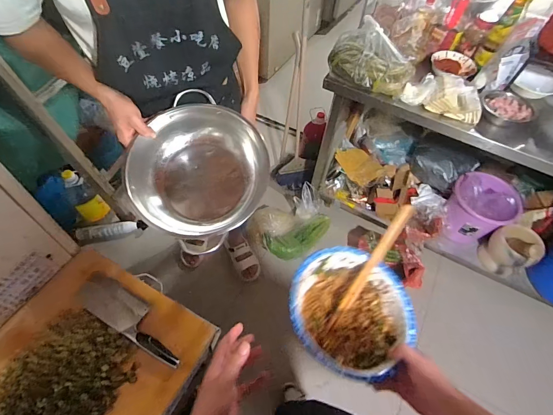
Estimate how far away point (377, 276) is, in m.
0.45
